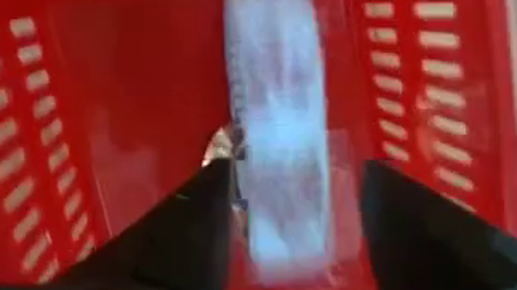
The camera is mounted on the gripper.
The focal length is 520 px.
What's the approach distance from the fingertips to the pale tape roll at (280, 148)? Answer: 14 millimetres or so.
